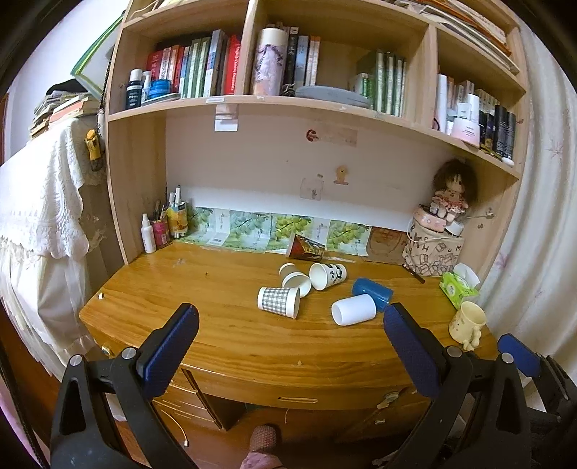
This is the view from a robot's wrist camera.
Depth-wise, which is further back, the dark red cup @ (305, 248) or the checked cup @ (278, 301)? the dark red cup
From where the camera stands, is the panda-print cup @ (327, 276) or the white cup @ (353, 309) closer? the white cup
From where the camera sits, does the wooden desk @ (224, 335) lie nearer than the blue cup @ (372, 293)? yes
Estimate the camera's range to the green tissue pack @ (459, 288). 51.9 centimetres
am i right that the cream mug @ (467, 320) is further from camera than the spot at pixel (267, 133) no
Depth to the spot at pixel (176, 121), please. 63.6 centimetres
